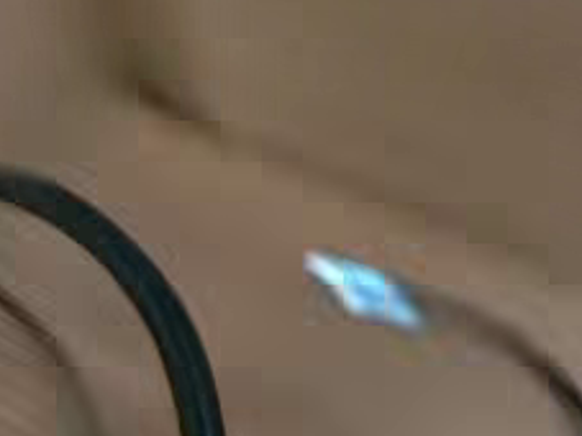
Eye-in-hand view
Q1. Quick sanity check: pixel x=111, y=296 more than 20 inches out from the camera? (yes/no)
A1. No.

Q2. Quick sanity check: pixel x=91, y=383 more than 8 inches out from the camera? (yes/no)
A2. Yes.

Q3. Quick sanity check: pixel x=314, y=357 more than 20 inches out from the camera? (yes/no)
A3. No.

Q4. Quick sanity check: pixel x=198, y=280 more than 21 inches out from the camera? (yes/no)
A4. No.

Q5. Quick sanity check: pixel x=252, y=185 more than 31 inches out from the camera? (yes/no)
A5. No.

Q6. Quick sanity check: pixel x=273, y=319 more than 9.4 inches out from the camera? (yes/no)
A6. Yes.

